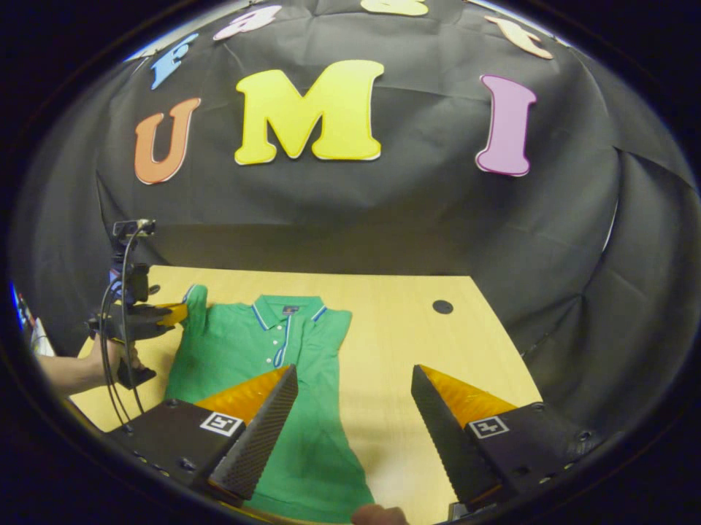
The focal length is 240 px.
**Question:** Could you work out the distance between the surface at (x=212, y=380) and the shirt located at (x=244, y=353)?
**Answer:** 97 mm

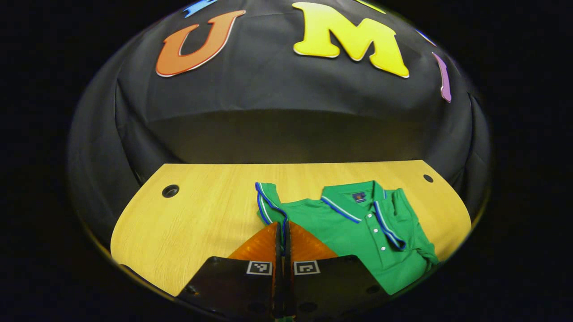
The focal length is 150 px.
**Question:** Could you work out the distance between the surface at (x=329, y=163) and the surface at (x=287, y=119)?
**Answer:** 193 mm

